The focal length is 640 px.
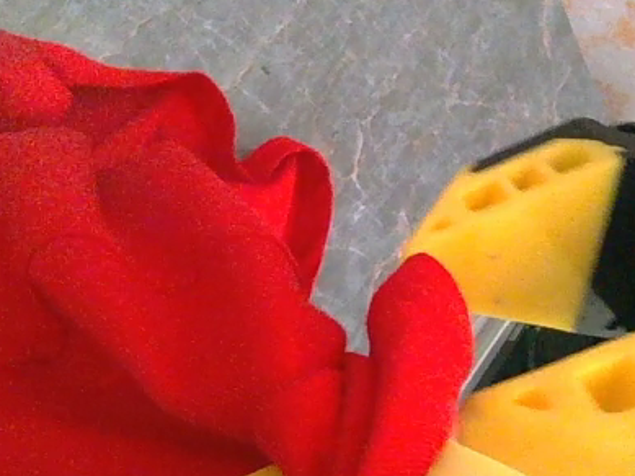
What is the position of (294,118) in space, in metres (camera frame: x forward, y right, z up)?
(0.388, -0.013, 0.073)

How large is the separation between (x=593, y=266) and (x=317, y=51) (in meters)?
0.27

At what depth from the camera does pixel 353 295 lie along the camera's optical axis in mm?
410

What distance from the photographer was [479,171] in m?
0.17

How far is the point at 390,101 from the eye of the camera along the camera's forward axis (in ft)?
1.45

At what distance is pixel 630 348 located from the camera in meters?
0.11

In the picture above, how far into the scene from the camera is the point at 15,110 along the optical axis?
255 mm

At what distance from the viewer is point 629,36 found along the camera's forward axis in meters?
0.64

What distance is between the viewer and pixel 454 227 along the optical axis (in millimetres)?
160

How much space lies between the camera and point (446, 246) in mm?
160

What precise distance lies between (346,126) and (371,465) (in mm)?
361

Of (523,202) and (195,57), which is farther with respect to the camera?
(195,57)

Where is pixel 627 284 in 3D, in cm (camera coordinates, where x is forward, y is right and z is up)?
(18.0, 8.9, -1.3)

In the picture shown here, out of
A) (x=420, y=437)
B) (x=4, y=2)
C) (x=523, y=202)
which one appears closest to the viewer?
(x=420, y=437)

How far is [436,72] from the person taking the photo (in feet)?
1.56

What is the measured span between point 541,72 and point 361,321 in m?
0.31

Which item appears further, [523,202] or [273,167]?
[273,167]

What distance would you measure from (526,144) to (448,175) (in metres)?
0.30

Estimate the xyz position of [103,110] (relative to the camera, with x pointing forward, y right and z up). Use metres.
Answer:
(0.300, -0.098, 0.059)

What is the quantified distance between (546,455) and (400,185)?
0.34 meters

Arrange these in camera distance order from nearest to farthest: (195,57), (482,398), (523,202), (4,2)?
(482,398), (523,202), (4,2), (195,57)

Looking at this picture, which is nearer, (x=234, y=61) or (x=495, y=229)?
(x=495, y=229)

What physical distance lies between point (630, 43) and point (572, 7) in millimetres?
71
